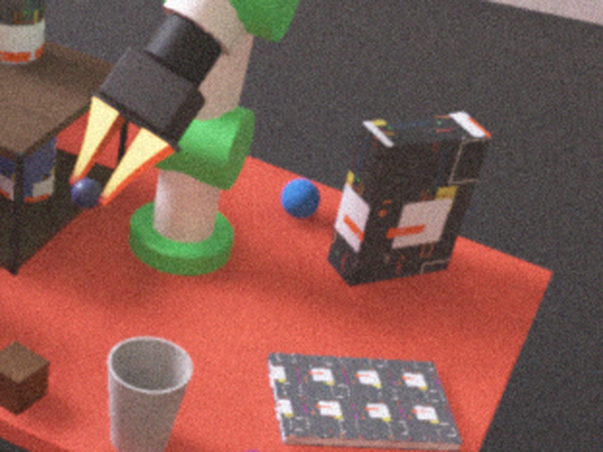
### Which one is closer to the lens, the box near <406, 197> or pixel <167, 404>, in this image? Use a full sentence.
Depth-wise, of the box near <406, 197> and pixel <167, 404>, the nearer is pixel <167, 404>.

### the depth at the ball near <300, 197>? Give it in m. Use a full sentence.
Looking through the camera, the ball near <300, 197> is about 1.59 meters away.

### Camera-to-pixel <375, 369> range? Give it in m. Use a full sentence.
The depth at pixel <375, 369> is 1.35 meters.

### How much more distant from the viewpoint is pixel <433, 199> than pixel <155, 141>? Give it in m. Use a full sentence.
The distance from the camera to pixel <433, 199> exceeds that to pixel <155, 141> by 0.40 meters.

